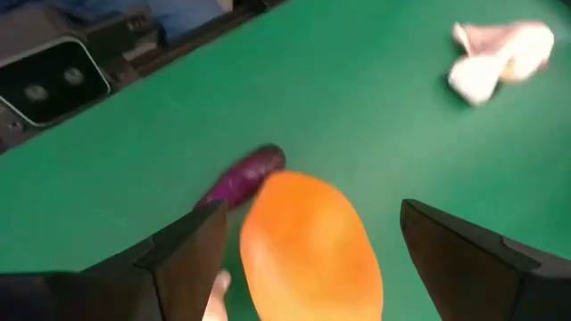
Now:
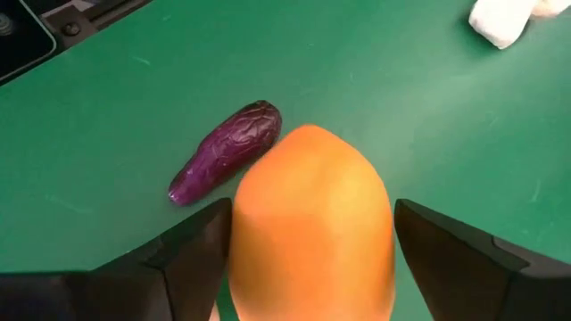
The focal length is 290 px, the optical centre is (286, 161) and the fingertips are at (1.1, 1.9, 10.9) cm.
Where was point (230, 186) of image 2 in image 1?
[241, 212]
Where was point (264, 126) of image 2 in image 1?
[271, 166]
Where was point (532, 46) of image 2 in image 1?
[501, 104]
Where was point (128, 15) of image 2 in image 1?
[165, 66]
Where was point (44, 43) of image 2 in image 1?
[100, 86]
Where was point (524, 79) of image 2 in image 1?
[493, 132]
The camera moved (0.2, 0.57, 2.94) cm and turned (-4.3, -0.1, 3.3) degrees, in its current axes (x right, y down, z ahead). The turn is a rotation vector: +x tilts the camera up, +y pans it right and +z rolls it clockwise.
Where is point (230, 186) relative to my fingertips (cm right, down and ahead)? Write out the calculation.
Same point in image 1: (241, 212)
Lens distortion: small
With the camera's turn undone = (241, 212) rotated by (4.3, 0.1, -3.3) degrees = (244, 192)
Disparity in x = 244 - 230 = 14 px
Pixels from centre = 244 - 286 = -42 px
Depth = (focal length * move right - pixels from centre * move ahead) / disparity = (290 * 0.2 - (-42) * 2.94) / 14 = (58 - (-123.48)) / 14 = 181.48 / 14 = 13.0 cm
Right of the camera = (x - centre x) * depth / focal length = (230 - 286) * 13.0 / 290 = -2.5 cm
Down from the camera = (y - centre y) * depth / focal length = (186 - 161) * 13.0 / 290 = 1.1 cm
From the fingertips = (right, down, depth) - fingertips = (-2.5, 1.1, 13.0) - (1.1, 1.9, 10.9) = (-3.6, -0.8, 2.1) cm
Would closing now pinch that exact spot? no
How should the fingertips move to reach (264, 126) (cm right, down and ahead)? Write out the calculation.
Same point in image 1: (271, 166)
Lens distortion: small
With the camera's turn undone = (271, 166) rotated by (4.3, 0.1, -3.3) degrees = (271, 145)
Disparity in y = 145 - 126 = 19 px
Pixels from centre = 145 - 161 = -16 px
Depth = (focal length * move down - pixels from centre * move ahead) / disparity = (290 * 0.57 - (-16) * 2.94) / 19 = (165.3 - (-47.04)) / 19 = 212.34 / 19 = 11.2 cm
Right of the camera = (x - centre x) * depth / focal length = (264 - 286) * 11.2 / 290 = -0.8 cm
Down from the camera = (y - centre y) * depth / focal length = (126 - 161) * 11.2 / 290 = -1.4 cm
From the fingertips = (right, down, depth) - fingertips = (-0.8, -1.4, 11.2) - (1.1, 1.9, 10.9) = (-1.9, -3.3, 0.3) cm
Would closing now pinch that exact spot? no
